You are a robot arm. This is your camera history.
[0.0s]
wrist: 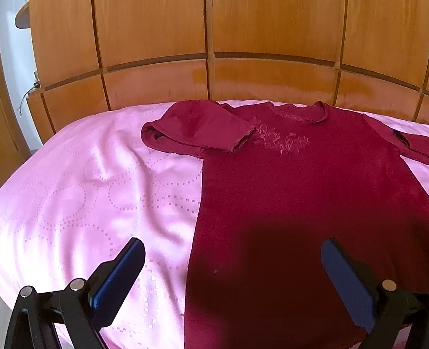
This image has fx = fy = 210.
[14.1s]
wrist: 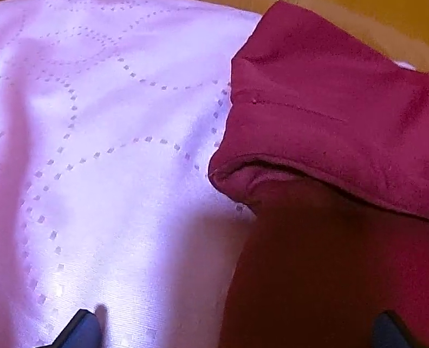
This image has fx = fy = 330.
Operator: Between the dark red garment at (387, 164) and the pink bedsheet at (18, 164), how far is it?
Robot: about 0.177 m
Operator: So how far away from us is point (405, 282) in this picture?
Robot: about 0.115 m
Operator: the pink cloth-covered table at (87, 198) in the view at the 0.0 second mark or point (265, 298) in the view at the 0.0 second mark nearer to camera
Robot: point (265, 298) in the view at the 0.0 second mark
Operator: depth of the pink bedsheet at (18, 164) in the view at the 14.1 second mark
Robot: about 0.143 m
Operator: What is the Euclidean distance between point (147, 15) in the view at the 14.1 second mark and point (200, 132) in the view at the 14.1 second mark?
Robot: about 0.194 m
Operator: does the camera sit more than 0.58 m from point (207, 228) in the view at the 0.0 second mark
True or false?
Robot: false
